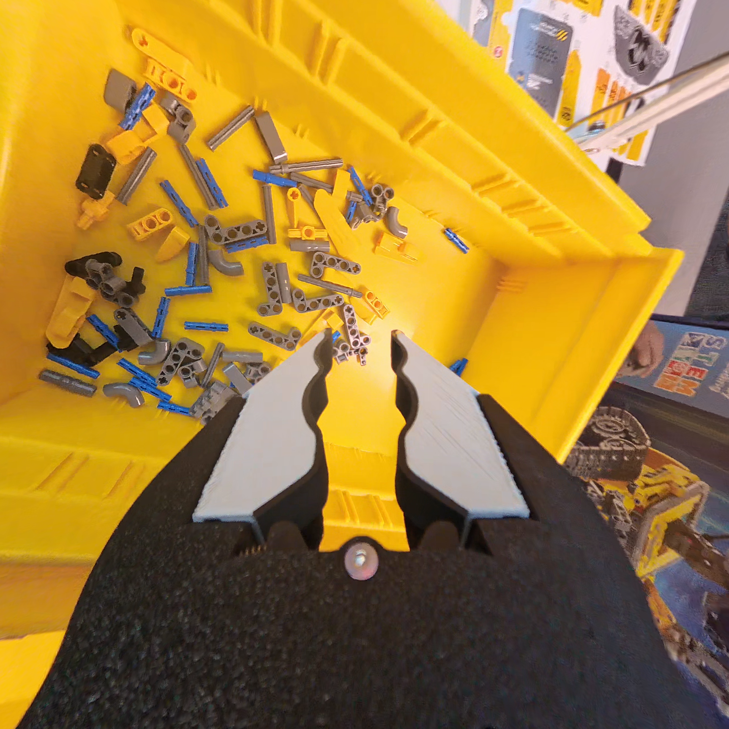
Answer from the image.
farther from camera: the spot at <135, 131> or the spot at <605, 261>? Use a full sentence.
Of the two, the spot at <135, 131> and the spot at <605, 261>, the farther is the spot at <605, 261>.

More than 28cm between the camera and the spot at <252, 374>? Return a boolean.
false

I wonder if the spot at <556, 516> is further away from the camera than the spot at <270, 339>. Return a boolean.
false

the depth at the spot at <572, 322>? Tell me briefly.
The depth of the spot at <572, 322> is 19.1cm.

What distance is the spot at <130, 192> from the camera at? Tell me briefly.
The scene depth at the spot at <130, 192> is 15.5cm.

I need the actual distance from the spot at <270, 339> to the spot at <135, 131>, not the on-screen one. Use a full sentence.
As the crow flies, the spot at <270, 339> to the spot at <135, 131> is 12.1cm.

